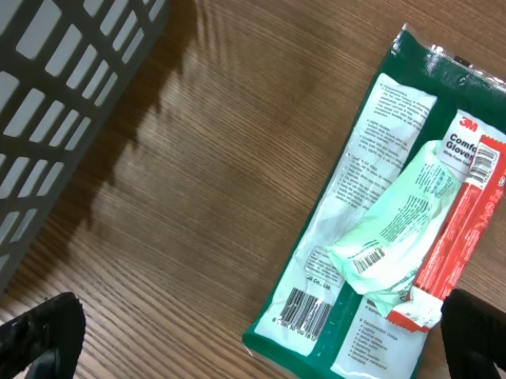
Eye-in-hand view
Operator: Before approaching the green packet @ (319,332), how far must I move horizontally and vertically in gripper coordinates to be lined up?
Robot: The gripper should go 4.4cm to the right and 14.7cm down.
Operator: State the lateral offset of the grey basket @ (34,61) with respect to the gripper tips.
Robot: About 11.4cm to the left, I think.
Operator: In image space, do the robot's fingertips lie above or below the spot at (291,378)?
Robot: In the photo, the robot's fingertips are above the spot at (291,378).
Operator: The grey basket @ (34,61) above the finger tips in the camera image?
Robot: Yes.
